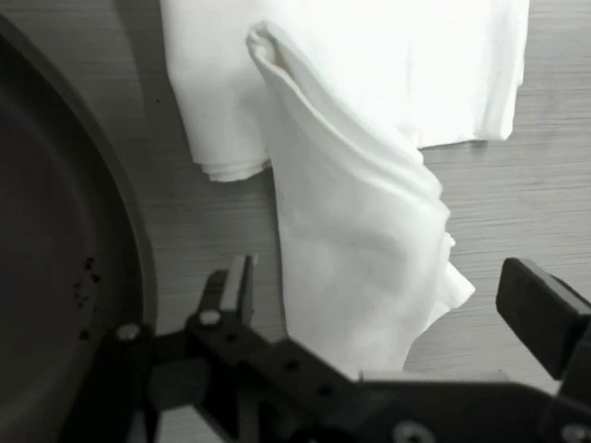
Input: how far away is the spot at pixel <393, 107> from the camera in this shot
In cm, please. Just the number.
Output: 25.3
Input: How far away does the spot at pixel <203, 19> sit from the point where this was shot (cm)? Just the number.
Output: 21.7
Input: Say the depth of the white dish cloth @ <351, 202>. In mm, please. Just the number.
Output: 206
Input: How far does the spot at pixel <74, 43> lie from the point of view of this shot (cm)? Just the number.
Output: 22.6
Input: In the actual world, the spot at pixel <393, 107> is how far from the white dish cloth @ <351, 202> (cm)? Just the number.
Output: 7.8
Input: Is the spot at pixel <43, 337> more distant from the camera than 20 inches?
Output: No.
